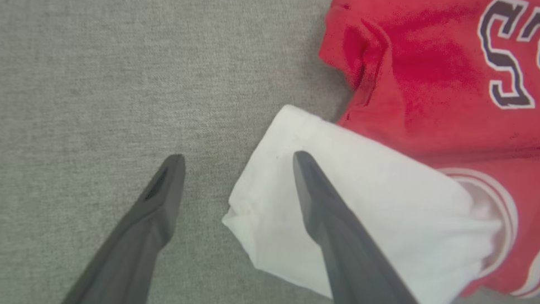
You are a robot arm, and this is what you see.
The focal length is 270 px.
The depth at the spot at pixel column 466, row 136 is 14.3 cm.
The depth at the spot at pixel column 27, row 286 is 11.8 cm.
The depth at the spot at pixel column 322, row 199 is 8.2 cm.
The depth at the spot at pixel column 398, row 177 is 12.0 cm.
The depth at the spot at pixel column 494, row 98 is 14.8 cm.
The depth at the spot at pixel column 368, row 39 is 12.4 cm.
The image puts the spot at pixel column 433, row 14 at a depth of 13.1 cm.
